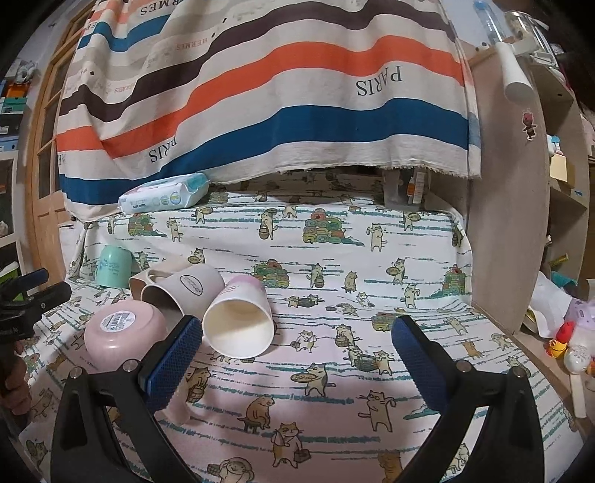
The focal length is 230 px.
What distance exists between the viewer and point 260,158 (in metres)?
0.42

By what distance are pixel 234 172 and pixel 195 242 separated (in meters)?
0.17

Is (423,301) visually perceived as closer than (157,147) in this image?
Yes

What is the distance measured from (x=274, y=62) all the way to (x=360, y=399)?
1.713ft

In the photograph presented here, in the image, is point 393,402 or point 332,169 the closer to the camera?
point 393,402

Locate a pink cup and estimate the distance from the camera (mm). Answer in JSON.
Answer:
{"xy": [123, 336], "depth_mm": 124}

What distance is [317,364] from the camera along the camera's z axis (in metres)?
0.23

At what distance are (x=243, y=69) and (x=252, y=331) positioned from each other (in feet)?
1.56

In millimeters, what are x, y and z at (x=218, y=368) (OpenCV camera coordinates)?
(-88, 131, 221)

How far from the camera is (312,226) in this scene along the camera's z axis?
406mm

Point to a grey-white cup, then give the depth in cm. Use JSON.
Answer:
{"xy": [186, 290], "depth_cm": 25.8}

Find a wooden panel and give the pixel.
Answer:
(502, 223)

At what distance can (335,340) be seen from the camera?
0.28m

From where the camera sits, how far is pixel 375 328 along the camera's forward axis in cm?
30.1

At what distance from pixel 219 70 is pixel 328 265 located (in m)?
0.47

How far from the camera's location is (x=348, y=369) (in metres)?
0.22

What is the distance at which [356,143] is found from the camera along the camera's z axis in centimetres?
38.4

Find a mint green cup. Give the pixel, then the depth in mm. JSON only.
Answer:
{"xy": [112, 268], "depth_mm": 371}

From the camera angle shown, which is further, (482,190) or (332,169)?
(332,169)

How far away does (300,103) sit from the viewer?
0.32 m

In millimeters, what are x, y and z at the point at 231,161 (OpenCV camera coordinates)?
(-137, -186, 437)
